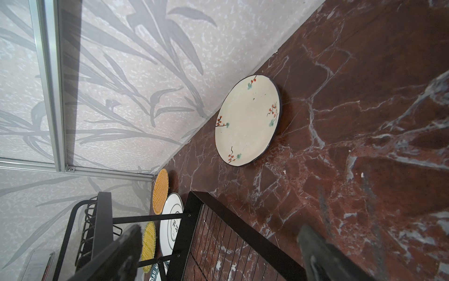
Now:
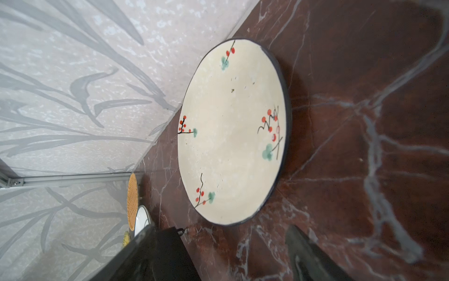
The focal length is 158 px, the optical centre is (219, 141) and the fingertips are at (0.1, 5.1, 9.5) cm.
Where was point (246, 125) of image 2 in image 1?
[260, 114]
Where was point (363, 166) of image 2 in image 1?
[308, 121]
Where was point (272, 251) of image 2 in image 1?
[273, 171]
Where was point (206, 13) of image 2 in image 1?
[239, 62]
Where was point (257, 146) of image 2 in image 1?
[266, 122]
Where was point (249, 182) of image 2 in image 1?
[262, 139]
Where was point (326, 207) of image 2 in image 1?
[296, 141]
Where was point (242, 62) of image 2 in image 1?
[259, 85]
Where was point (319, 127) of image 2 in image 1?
[293, 110]
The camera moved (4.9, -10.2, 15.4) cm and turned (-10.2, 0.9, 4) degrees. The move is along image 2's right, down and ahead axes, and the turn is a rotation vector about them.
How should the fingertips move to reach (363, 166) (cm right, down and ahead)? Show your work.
Match in image 1: (308, 121)
Lens distortion: small
Corrected for the turn = (308, 121) rotated by (10.2, -0.9, -4) degrees = (306, 85)
Parallax in y = 85 - 166 = -81 px
Pixels from centre = 85 - 141 = -56 px
Depth = (focal length * move down - pixels from centre * move ahead) / parallax = (158 * (-10.2) - (-56) * 15.4) / (-81) = (-1611.6 - (-862.4)) / (-81) = -749.2 / (-81) = 9.2 cm
Right of the camera = (x - centre x) * depth / focal length = (363 - 219) * 9.2 / 158 = 8.4 cm
Down from the camera = (y - centre y) * depth / focal length = (166 - 141) * 9.2 / 158 = 1.5 cm
Offset = (right, down, depth) - fingertips = (8.4, 1.5, 9.2) - (0.1, 5.1, 9.5) = (8.3, -3.6, -0.3) cm
Between the fingers? no
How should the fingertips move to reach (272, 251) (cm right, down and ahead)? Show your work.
Match in image 1: (273, 171)
Lens distortion: small
Corrected for the turn = (273, 171) rotated by (10.2, -0.9, -4) degrees = (270, 139)
Parallax in y = 139 - 251 = -112 px
Pixels from centre = 139 - 141 = -2 px
Depth = (focal length * move down - pixels from centre * move ahead) / parallax = (158 * (-10.2) - (-2) * 15.4) / (-112) = (-1611.6 - (-30.8)) / (-112) = -1580.8 / (-112) = 14.1 cm
Right of the camera ≈ 4.8 cm
Down from the camera ≈ 9.2 cm
Offset = (right, down, depth) - fingertips = (4.8, 9.2, 14.1) - (0.1, 5.1, 9.5) = (4.7, 4.1, 4.6) cm
Between the fingers? no
